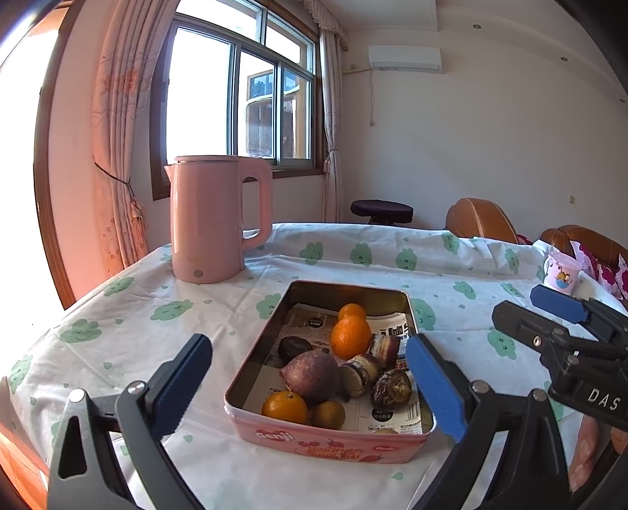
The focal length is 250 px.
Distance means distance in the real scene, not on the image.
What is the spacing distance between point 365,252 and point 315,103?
2.224 m

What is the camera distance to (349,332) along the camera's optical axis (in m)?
0.226

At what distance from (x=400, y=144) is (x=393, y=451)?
2.654 meters

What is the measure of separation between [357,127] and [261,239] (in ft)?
8.005

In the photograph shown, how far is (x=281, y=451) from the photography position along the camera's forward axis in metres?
0.138

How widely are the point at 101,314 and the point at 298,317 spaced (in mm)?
289

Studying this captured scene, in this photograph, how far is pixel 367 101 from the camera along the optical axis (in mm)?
2226

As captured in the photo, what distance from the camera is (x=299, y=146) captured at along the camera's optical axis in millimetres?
2187

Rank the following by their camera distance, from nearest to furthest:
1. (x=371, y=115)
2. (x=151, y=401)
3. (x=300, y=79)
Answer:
1. (x=151, y=401)
2. (x=300, y=79)
3. (x=371, y=115)

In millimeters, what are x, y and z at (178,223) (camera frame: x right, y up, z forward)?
(-222, 55, 354)

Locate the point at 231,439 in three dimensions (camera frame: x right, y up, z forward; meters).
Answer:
(-0.064, -0.145, 0.142)

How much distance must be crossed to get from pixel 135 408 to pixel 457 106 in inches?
112.99

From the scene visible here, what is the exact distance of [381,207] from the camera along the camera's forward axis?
6.899 feet

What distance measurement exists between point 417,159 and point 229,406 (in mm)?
2642

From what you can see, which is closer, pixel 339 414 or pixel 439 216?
pixel 339 414

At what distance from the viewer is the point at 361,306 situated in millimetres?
286

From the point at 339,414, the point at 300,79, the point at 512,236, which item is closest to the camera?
the point at 339,414

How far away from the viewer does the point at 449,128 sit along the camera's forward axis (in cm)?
197.8

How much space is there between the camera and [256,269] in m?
0.445

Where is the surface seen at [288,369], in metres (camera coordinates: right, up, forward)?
(-0.020, -0.092, 0.178)

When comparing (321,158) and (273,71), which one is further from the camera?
(321,158)

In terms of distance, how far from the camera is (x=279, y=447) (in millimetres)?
136
